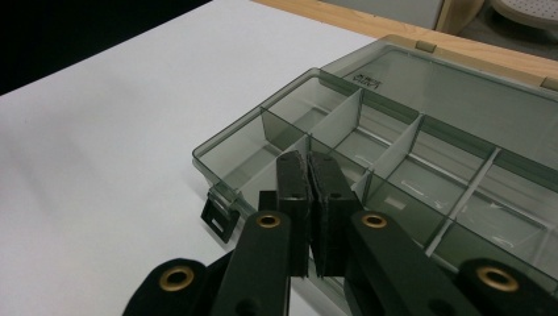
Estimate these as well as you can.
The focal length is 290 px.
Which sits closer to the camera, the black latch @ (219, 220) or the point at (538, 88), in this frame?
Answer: the black latch @ (219, 220)
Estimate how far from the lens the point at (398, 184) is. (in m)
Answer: 0.21 m
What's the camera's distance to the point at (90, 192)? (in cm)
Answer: 23 cm
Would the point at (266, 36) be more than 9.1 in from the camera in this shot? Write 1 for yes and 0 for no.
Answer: 1
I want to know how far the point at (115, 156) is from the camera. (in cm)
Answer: 26 cm
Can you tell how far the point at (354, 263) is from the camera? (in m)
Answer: 0.07 m
